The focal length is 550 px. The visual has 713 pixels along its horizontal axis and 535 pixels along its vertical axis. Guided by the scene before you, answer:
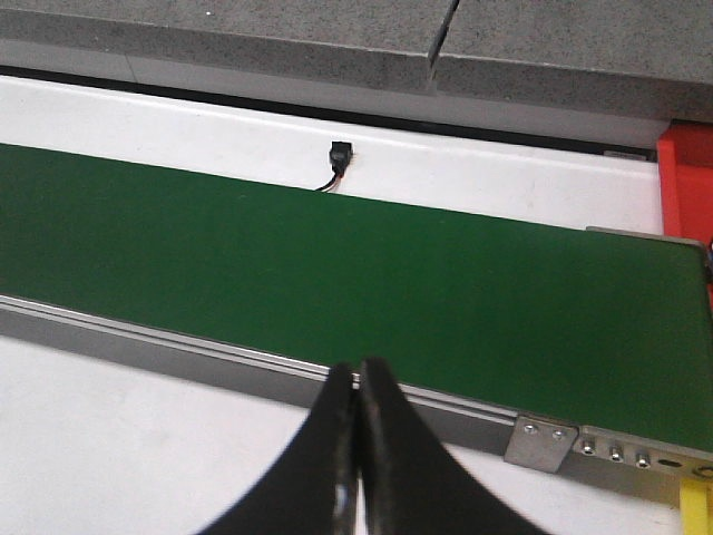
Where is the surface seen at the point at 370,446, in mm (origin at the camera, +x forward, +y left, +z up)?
(89, -3, -31)

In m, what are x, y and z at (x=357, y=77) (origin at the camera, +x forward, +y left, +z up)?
(0.546, -0.004, 0.176)

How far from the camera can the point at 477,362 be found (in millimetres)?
336

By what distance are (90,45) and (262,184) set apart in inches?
13.25

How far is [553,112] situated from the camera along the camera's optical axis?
526 millimetres

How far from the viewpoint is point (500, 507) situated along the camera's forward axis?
6.5 cm

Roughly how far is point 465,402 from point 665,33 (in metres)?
0.400

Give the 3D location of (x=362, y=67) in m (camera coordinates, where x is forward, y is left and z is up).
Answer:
(0.533, -0.009, 0.181)

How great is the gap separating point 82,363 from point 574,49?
0.492m

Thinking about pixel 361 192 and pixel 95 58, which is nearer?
pixel 361 192

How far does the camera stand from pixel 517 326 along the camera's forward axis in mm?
350

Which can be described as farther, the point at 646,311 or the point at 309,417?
the point at 646,311

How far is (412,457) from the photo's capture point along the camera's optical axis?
0.077 meters

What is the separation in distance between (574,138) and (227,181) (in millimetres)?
339

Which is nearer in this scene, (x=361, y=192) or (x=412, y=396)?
(x=412, y=396)

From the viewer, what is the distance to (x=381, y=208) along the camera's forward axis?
42.2 centimetres

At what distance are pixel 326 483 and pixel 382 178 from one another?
483 millimetres

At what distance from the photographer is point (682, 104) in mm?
471

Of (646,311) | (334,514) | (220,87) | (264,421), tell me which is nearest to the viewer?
(334,514)

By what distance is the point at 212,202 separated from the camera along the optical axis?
17.36 inches

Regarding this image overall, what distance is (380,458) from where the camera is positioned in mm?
80

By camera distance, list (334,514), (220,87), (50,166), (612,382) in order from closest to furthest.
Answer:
(334,514) < (612,382) < (50,166) < (220,87)

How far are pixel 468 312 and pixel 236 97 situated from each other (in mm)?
409
